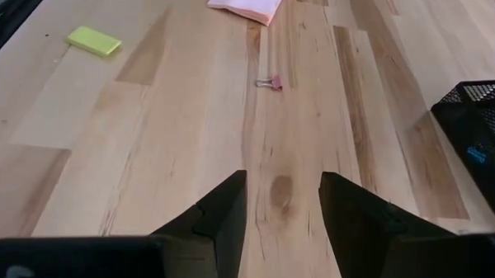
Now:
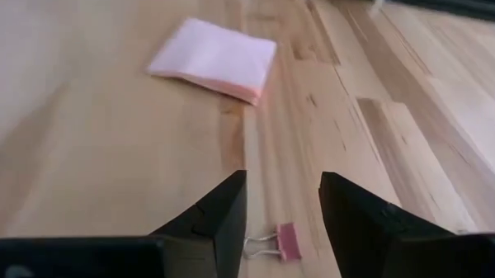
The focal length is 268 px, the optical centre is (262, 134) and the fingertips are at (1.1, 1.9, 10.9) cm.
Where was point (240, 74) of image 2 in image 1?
[261, 7]
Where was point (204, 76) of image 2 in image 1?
[239, 7]
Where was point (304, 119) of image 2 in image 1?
[295, 35]
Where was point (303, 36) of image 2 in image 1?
out of view
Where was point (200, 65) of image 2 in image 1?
[237, 1]
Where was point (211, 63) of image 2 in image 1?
[244, 0]
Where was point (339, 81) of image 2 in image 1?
[324, 16]
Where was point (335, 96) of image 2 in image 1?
[319, 24]
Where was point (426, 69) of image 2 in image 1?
[394, 10]
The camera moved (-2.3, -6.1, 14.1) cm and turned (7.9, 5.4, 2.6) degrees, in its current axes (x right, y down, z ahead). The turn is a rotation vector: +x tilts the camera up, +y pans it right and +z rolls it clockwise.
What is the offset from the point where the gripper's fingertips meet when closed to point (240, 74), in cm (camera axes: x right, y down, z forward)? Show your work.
Match in image 1: (261, 7)
Lens distortion: small, but the shift is too small to rely on once the turn is undone
Depth: about 18.5 cm
Right of the camera = (x - centre x) * depth / focal length = (240 - 262) * 18.5 / 268 = -1.5 cm
Down from the camera = (y - centre y) * depth / focal length = (74 - 134) * 18.5 / 268 = -4.1 cm
Offset = (right, down, depth) - fingertips = (-1.5, -4.1, 18.5) - (1.1, 1.9, 10.9) = (-2.6, -6.0, 7.6) cm
Between the fingers? no
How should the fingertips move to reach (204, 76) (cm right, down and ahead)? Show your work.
Match in image 1: (239, 7)
Lens distortion: small
Corrected for the turn = (239, 7) rotated by (-7.9, -5.4, -2.6) degrees = (210, 50)
Disparity in y = 50 - 76 = -26 px
Pixels from centre = 50 - 134 = -84 px
Depth = (focal length * move down - pixels from centre * move ahead) / disparity = (268 * (-6.1) - (-84) * 14.1) / (-26) = (-1634.8 - (-1184.4)) / (-26) = -450.4 / (-26) = 17.3 cm
Right of the camera = (x - centre x) * depth / focal length = (204 - 262) * 17.3 / 268 = -3.7 cm
Down from the camera = (y - centre y) * depth / focal length = (76 - 134) * 17.3 / 268 = -3.7 cm
Offset = (right, down, depth) - fingertips = (-3.7, -3.7, 17.3) - (1.1, 1.9, 10.9) = (-4.8, -5.6, 6.4) cm
Between the fingers? no
